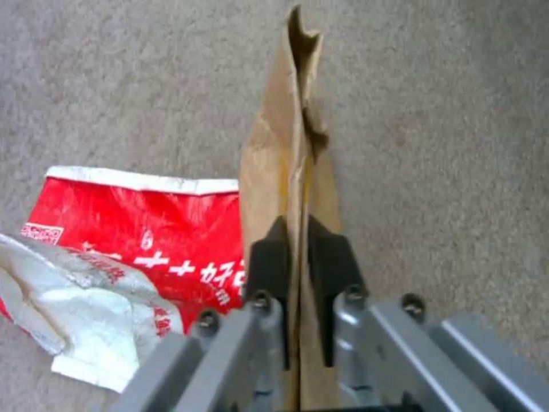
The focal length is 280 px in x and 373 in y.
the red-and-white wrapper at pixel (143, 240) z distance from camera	16.7 cm
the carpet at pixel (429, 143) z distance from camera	16.5 cm
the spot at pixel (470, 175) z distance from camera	15.7 cm
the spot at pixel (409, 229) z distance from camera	15.3 cm
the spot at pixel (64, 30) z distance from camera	23.6 cm
